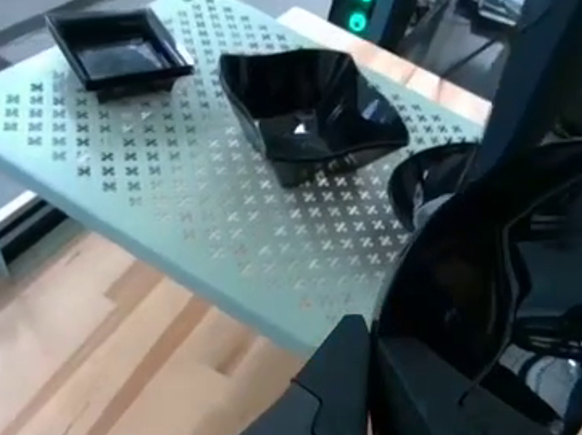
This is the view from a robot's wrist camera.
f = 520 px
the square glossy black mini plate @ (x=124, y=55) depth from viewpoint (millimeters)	305
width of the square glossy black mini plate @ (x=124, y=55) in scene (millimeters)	66
